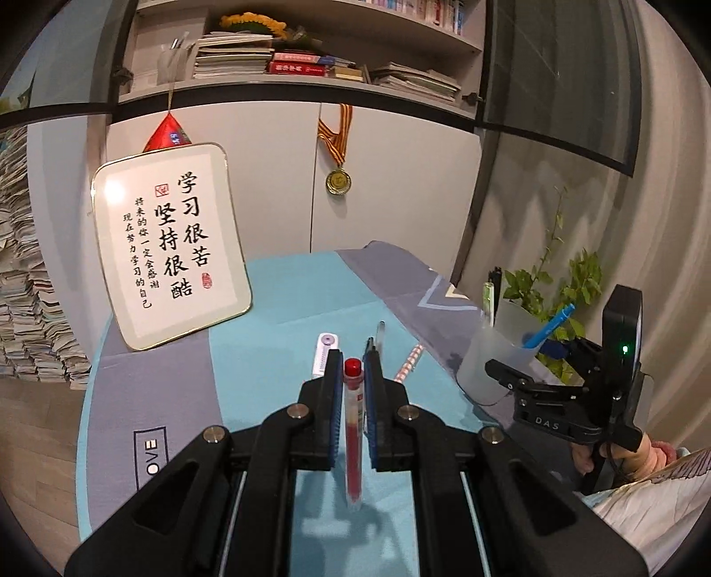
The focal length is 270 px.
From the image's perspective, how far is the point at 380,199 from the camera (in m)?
0.707

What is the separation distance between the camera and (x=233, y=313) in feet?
1.091

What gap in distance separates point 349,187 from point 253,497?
2.139 feet

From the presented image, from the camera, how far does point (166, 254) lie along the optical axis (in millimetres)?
269

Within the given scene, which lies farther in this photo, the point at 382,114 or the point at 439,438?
the point at 382,114

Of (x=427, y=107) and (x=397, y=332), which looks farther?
(x=427, y=107)

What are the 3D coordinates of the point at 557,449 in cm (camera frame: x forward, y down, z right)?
(20.0, 17.7, 22.1)

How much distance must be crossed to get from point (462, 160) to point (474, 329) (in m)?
0.595

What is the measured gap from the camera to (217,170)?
0.299m

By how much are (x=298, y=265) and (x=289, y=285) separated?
0.069 meters

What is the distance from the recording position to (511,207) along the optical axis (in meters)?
0.782

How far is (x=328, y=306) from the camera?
38.3cm

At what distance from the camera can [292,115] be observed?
0.504 m

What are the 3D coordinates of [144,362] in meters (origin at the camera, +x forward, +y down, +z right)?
(0.240, 0.086, -0.249)

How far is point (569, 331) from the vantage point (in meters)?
0.527

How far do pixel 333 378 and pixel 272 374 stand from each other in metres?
0.200

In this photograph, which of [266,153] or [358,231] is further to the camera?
[358,231]

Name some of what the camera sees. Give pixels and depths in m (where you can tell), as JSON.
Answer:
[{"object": "red gel pen", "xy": [354, 426]}, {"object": "cup", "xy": [485, 360], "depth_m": 0.244}]
